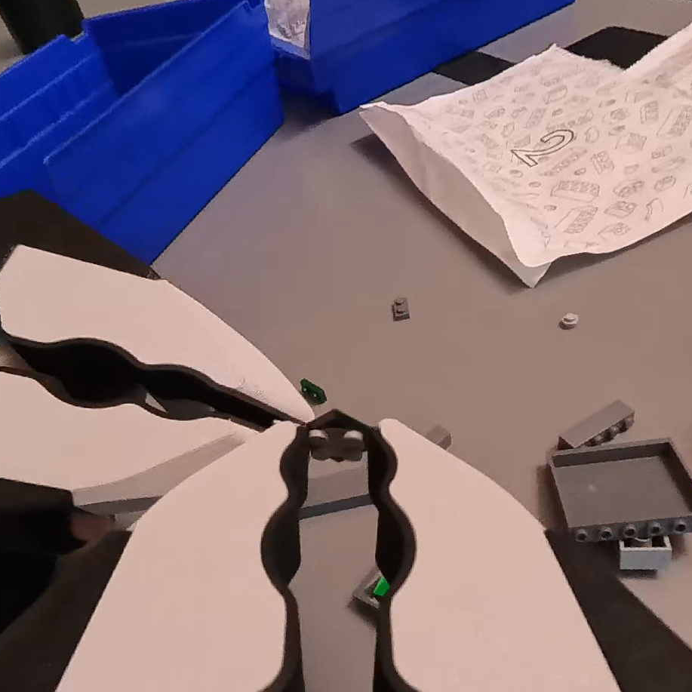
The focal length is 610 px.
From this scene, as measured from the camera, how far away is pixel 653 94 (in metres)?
0.444

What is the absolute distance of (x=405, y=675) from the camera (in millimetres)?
65

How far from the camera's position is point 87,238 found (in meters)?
0.170

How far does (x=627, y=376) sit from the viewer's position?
284 millimetres

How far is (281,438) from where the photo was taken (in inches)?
4.58

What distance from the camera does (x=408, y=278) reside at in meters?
0.386

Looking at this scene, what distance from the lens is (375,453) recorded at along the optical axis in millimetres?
121

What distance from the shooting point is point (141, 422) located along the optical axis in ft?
0.469
